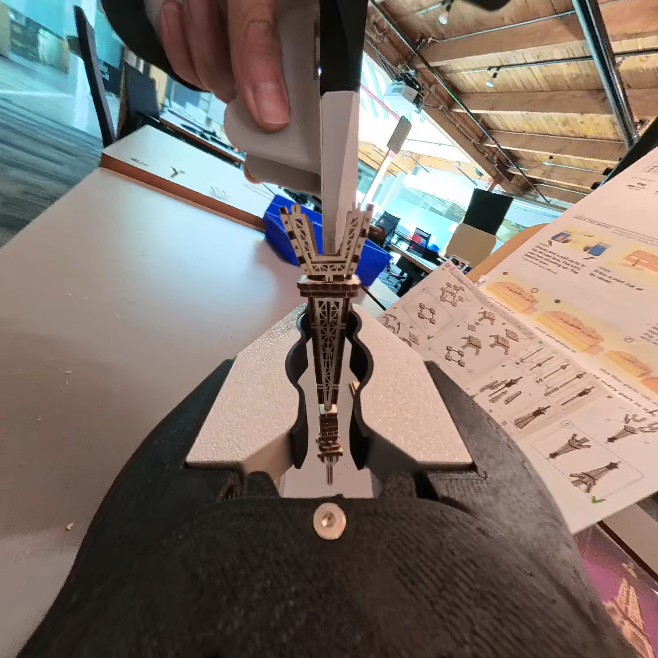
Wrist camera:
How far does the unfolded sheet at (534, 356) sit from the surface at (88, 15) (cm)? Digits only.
685.4
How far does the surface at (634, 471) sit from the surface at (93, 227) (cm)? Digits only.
63.2
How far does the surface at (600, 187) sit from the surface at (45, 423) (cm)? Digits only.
72.7
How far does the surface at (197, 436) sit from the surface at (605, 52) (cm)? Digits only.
449.7
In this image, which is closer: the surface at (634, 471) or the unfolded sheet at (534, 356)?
surface at (634, 471)
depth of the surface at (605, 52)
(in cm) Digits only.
259.8
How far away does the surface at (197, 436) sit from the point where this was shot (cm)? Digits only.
6.8
